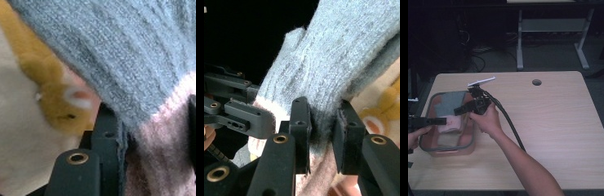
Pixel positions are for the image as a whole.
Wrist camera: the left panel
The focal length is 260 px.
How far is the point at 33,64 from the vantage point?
0.205m

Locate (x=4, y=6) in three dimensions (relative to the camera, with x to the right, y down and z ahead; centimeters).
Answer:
(-7.4, -7.3, 22.2)

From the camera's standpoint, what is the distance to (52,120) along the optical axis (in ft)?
0.595

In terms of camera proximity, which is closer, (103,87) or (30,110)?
(103,87)

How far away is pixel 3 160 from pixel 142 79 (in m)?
0.109

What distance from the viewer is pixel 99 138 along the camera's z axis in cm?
7.5

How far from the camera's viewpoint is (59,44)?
86 millimetres

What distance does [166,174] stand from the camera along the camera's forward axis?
0.087 m

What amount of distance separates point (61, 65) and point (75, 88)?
40 mm

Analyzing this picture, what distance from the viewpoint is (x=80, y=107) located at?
190mm

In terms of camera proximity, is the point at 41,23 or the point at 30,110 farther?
the point at 30,110

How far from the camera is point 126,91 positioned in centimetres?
8.5

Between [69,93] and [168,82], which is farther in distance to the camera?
[69,93]

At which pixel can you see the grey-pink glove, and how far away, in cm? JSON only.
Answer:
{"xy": [161, 76], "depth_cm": 8.9}

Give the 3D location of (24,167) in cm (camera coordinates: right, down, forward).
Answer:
(-4.3, 4.2, 16.4)

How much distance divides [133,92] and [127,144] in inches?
0.70

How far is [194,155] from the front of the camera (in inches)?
3.42

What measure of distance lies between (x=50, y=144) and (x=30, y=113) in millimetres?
24
